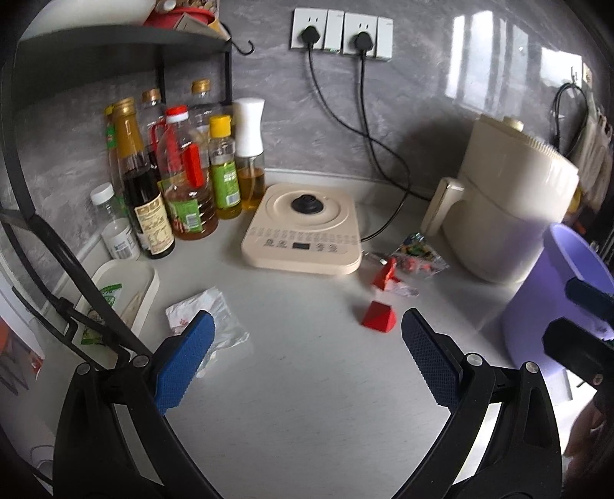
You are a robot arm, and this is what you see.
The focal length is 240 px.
Determine whether the white crumpled wrapper near <225, 323> or the table near <307, 384> is closer to the camera.
A: the white crumpled wrapper B: the table
Answer:
B
Find the distance between the point at <124, 377> and the camera.
A: 6.0 inches B: 2.0 inches C: 3.5 inches D: 10.3 inches
Answer:
B
Report the point-to-point distance between the table near <307, 384> and the white crumpled wrapper near <225, 323>.
A: 8.8 inches B: 32.3 inches C: 4.6 inches D: 16.8 inches
Answer:
C
Pick the nearer of the point at <266, 159> and the point at <159, 311>.
A: the point at <266, 159> B: the point at <159, 311>
Answer:
B
How far away from the viewer does the point at <160, 329> sit?
A: 4.4 inches B: 9.4 inches
Answer:
B
need distance the point at <184, 199> to the point at <200, 405>
A: 11.1 inches B: 6.7 inches
Answer:
A
depth of the point at <184, 199>
A: 5.8 inches B: 12.6 inches
Answer:
B
Need to know how much deeper the point at <359, 274> is than the point at <200, 405>.
A: 12.2 inches B: 3.0 inches C: 1.5 inches D: 6.1 inches
Answer:
D
